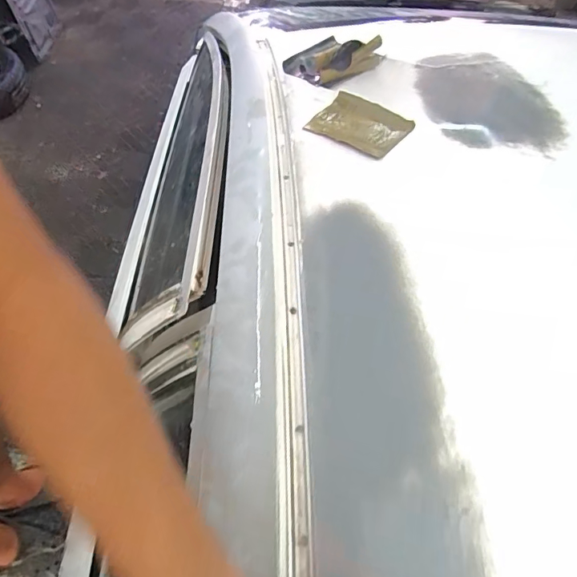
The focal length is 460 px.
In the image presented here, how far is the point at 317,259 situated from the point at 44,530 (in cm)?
95.7

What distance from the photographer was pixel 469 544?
1.151ft

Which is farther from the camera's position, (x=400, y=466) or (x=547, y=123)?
(x=547, y=123)

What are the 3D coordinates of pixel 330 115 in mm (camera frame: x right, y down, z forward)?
(56, -236, 609)

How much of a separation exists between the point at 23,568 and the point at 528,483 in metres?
0.993

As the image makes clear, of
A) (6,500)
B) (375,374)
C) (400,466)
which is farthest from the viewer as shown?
(6,500)

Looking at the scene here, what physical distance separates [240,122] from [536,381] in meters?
0.481

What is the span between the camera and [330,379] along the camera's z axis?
1.394 feet

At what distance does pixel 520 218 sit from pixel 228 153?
1.248 feet

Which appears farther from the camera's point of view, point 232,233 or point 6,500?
point 6,500

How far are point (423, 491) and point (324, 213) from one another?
287 mm

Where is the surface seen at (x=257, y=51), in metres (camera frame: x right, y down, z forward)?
(-0.055, -0.421, 0.779)

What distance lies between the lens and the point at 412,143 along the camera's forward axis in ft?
1.885

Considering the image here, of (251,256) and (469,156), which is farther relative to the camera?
(469,156)

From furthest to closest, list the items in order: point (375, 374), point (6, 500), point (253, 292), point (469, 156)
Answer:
point (6, 500), point (469, 156), point (253, 292), point (375, 374)

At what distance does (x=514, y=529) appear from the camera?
443mm

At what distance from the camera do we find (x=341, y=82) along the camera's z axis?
2.123ft

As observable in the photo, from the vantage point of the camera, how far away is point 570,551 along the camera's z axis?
42.1 centimetres

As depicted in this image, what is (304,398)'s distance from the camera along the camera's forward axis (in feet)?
1.388

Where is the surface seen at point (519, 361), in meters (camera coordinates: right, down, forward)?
(0.256, 0.078, 0.535)

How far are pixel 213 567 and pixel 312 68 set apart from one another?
633 mm

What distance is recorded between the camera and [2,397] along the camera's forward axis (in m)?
0.251

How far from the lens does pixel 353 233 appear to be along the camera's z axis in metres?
0.495
